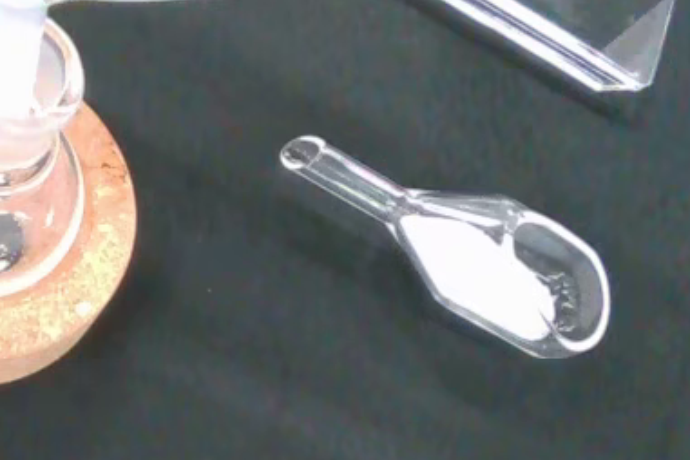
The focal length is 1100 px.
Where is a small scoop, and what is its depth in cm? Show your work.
Position in the image: (493, 259)
Edges: (282, 149), (608, 323)
Size in pixels = √((608 − 282)² + (323 − 149)²) = 370 px
Real size ≈ 10.8 cm
Distance from the camera = focal length × real size ÷ size in pixels = 1100 × 10.8 ÷ 370 = 32.1 cm
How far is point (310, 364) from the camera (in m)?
0.313
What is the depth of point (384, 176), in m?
0.336
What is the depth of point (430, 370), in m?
0.324
